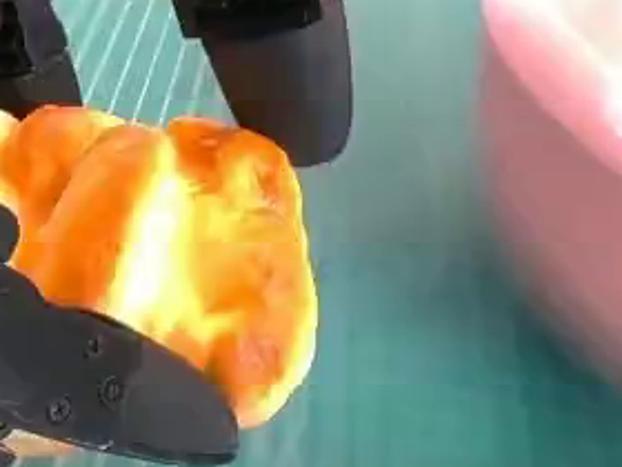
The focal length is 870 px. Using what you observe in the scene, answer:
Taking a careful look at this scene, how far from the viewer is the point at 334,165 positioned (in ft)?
1.010

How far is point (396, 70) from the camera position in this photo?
36.0cm

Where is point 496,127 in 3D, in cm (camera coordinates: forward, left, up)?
(24.2, -4.9, 2.9)

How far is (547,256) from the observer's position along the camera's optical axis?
0.244 metres

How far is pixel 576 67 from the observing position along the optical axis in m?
0.207

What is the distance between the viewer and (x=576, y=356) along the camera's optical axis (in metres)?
0.272

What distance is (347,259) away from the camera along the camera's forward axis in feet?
0.909

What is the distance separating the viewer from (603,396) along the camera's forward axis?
0.263 metres

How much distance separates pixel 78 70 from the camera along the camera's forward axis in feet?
1.038

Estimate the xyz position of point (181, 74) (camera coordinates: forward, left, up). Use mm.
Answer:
(328, 50, 61)

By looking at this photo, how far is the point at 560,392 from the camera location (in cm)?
26.0

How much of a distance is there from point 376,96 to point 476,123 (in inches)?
1.54

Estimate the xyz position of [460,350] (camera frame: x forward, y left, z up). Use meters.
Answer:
(0.262, -0.042, -0.033)
